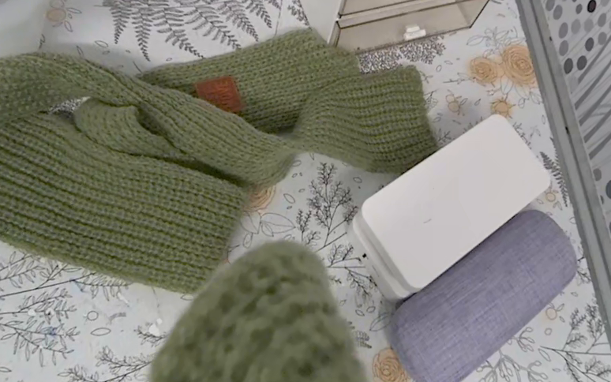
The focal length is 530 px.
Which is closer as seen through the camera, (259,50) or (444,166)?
(444,166)

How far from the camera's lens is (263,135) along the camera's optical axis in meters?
0.357

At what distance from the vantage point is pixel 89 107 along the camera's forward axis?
0.375 metres

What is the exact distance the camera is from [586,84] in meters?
0.519

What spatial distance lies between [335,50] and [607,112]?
10.99 inches

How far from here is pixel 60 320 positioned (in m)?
0.360

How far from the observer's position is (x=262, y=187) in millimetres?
405

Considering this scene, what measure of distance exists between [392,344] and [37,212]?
0.254 metres

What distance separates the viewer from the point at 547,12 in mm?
573

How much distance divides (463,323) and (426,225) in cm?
6.6

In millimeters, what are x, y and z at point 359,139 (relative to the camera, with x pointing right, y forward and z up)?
(44, 413, 39)

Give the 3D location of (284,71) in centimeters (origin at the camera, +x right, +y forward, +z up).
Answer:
(-1.5, 43.5, 9.2)

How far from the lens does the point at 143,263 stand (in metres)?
0.366

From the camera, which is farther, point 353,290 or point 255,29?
point 255,29

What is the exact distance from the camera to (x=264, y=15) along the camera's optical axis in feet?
1.515

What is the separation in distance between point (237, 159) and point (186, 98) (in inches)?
2.38

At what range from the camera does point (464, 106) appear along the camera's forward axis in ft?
1.509

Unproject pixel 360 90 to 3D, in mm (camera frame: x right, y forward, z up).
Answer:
(48, 438, 79)

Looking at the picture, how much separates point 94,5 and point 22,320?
0.233 metres

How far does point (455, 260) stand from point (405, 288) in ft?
0.127
